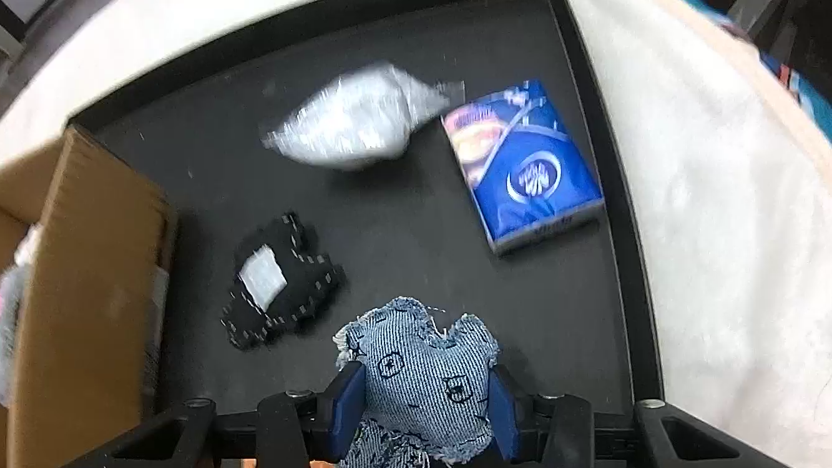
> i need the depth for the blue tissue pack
187 millimetres
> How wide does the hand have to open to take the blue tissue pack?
50 millimetres
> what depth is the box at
179 millimetres
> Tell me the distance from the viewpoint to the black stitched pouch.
203 millimetres
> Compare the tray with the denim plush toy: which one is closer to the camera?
The denim plush toy
